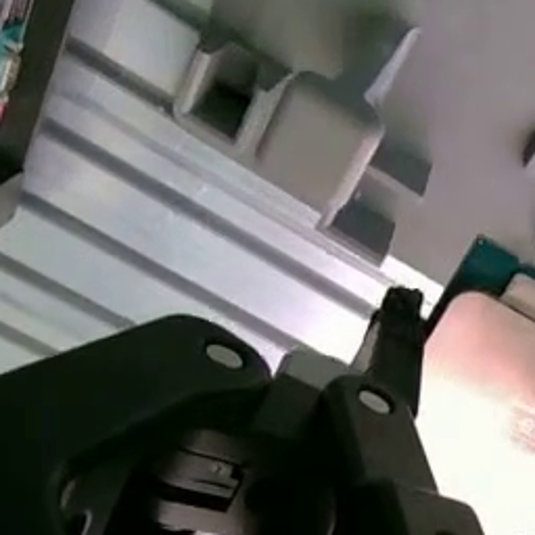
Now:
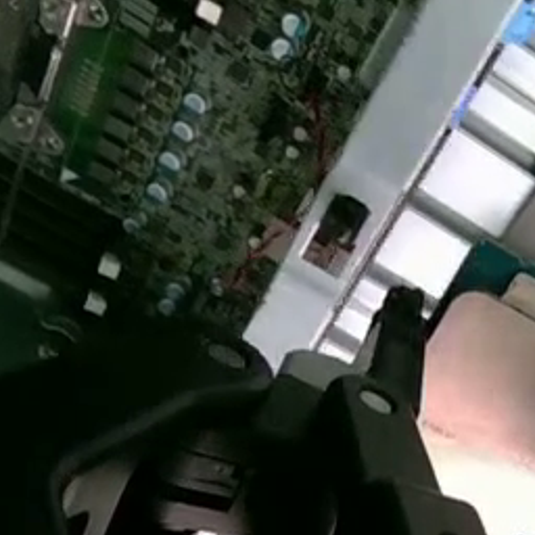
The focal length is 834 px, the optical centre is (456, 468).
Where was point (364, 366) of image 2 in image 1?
on the gripper
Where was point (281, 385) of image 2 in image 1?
on the gripper
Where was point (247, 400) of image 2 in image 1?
on the gripper
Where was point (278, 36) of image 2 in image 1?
out of view
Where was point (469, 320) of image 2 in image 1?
moved
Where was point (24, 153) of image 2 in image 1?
out of view
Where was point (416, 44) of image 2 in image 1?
out of view
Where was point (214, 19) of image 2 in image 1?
out of view
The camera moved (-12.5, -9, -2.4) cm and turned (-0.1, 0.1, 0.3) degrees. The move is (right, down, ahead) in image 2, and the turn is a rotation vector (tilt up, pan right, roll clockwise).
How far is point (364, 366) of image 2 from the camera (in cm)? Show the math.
Match in image 1: it moves with the camera, so can't triangulate
Depth ≈ 12.7 cm
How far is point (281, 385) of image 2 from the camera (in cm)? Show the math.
Match in image 1: it moves with the camera, so can't triangulate
Depth ≈ 11.3 cm
